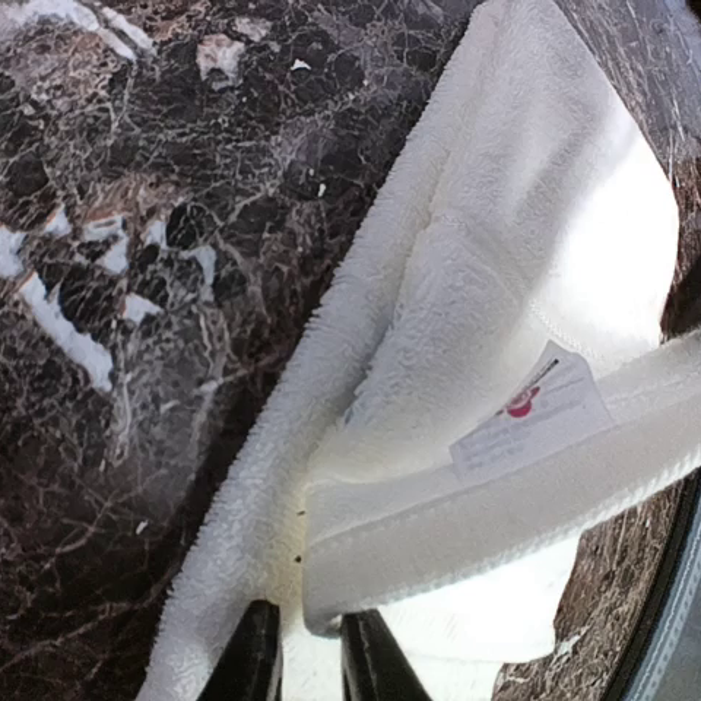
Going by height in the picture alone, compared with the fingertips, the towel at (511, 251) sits higher.
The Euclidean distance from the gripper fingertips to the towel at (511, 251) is 10.9 cm.
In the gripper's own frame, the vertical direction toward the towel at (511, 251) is up.
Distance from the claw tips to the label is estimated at 6.3 cm.
